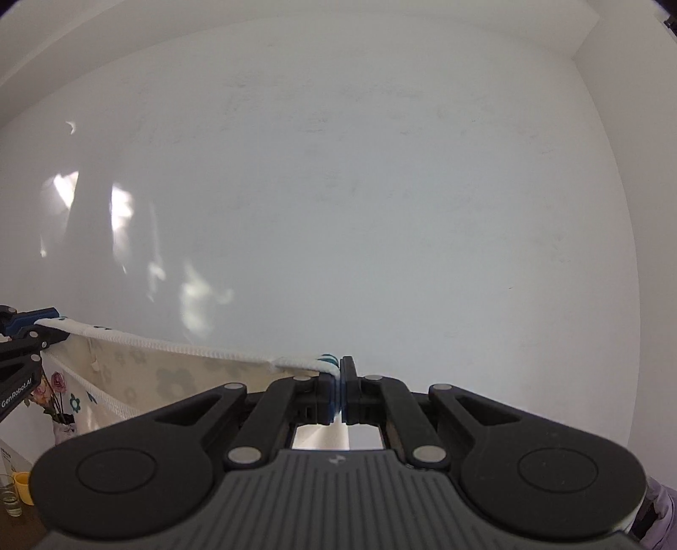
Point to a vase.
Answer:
(64,431)

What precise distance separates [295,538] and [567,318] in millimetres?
926

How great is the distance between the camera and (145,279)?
773mm

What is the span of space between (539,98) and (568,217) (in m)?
0.421

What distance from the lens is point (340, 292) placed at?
74.6cm

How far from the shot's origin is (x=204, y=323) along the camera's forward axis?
758 mm

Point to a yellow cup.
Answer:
[20,492]

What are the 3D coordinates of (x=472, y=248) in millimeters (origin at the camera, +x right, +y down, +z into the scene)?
(330, -99, 736)

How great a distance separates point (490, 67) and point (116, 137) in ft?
4.269

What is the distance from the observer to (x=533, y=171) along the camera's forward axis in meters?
0.736

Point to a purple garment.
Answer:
(660,507)

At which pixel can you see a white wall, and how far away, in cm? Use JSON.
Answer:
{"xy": [338, 169], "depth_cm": 76.8}

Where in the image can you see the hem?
(169,348)

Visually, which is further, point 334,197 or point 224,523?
point 334,197

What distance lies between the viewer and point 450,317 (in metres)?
0.729

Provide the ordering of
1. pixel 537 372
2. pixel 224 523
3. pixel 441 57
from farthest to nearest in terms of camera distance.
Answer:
pixel 441 57, pixel 537 372, pixel 224 523

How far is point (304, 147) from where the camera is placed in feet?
2.552

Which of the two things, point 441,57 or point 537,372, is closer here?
point 537,372

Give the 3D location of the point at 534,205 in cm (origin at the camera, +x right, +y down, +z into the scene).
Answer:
(53.7, -22.7, 73.1)

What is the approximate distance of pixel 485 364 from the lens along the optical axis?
715 millimetres

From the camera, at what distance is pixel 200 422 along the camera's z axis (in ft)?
0.216

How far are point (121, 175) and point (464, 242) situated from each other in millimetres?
1054
